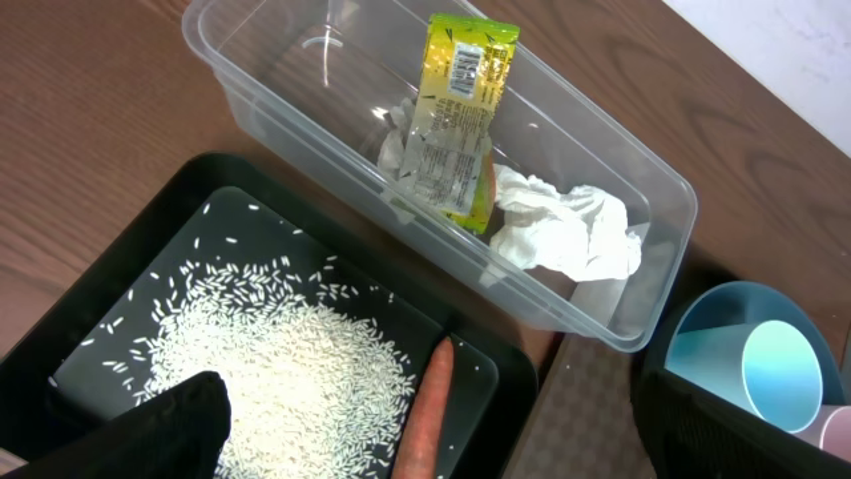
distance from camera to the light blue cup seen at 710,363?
0.317 m
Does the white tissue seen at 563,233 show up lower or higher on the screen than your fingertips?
higher
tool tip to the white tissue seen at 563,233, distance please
0.235 m
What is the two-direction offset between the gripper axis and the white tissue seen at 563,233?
0.095 m right; 0.058 m down
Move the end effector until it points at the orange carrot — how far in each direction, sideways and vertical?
0.003 m left; 0.159 m down
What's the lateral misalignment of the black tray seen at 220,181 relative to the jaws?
0.139 m left
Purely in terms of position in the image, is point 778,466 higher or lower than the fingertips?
lower
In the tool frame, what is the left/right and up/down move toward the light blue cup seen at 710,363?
0.209 m right; 0.150 m down
